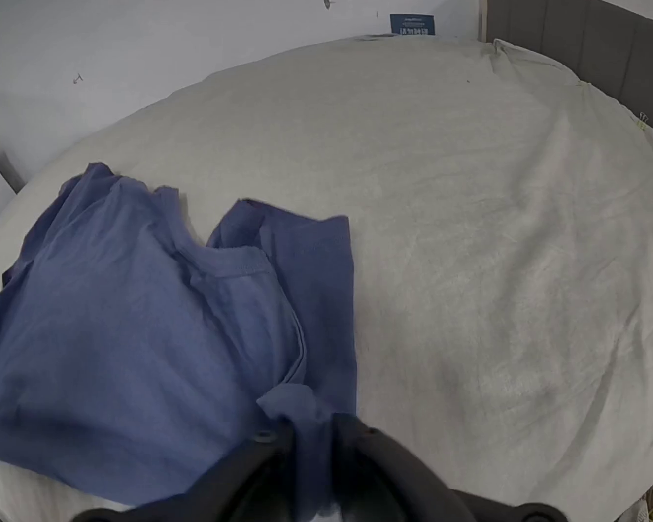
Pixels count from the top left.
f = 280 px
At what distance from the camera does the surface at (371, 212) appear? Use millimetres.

Approximately 214 mm

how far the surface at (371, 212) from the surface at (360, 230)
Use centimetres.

Approximately 2.0 cm

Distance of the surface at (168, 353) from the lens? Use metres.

Approximately 0.148 m

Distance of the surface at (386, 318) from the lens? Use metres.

Approximately 0.157 m

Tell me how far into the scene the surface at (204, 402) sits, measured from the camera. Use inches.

Approximately 5.0 in

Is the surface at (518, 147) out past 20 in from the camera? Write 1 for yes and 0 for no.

0

